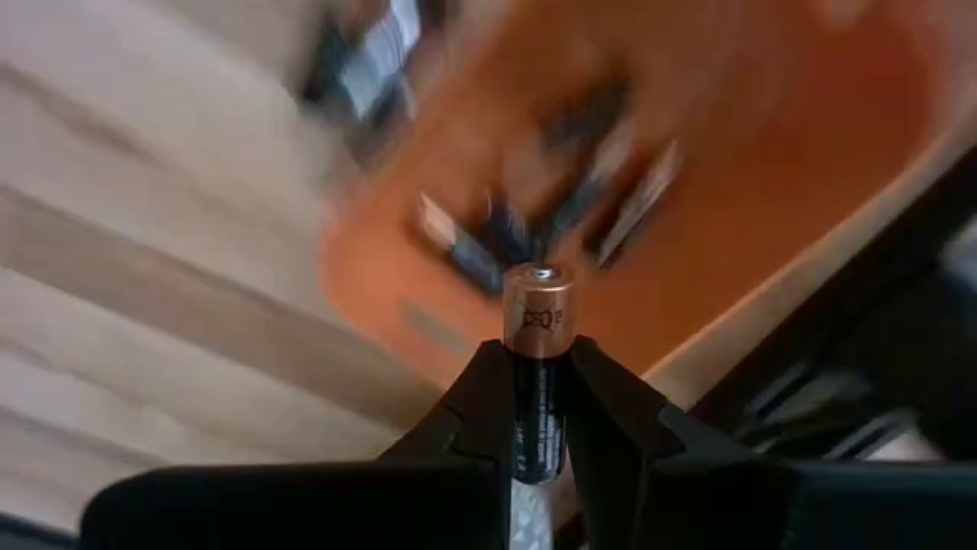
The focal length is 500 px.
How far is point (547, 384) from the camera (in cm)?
9.2
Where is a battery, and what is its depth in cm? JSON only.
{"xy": [538, 297], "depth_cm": 8.6}
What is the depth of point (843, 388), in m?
0.184
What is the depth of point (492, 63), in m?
0.165
